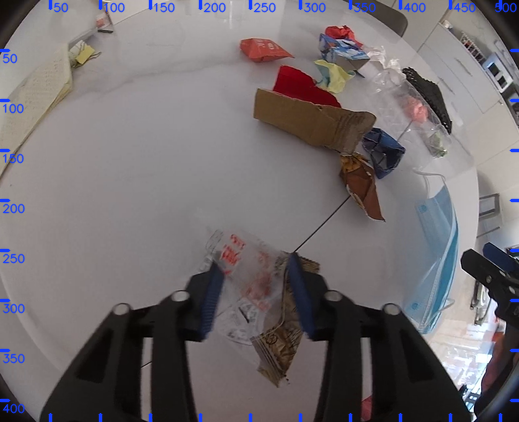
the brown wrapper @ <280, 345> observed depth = 8.3 cm
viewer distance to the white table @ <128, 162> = 16.0 cm
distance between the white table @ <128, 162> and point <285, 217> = 15.5 cm
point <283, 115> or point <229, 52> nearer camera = point <283, 115>
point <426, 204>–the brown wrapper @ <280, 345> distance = 23.4 cm
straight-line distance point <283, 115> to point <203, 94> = 9.9 cm
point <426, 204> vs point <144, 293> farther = point <426, 204>
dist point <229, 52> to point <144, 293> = 30.0 cm
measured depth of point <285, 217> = 16.3 cm
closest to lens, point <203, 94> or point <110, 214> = point <110, 214>
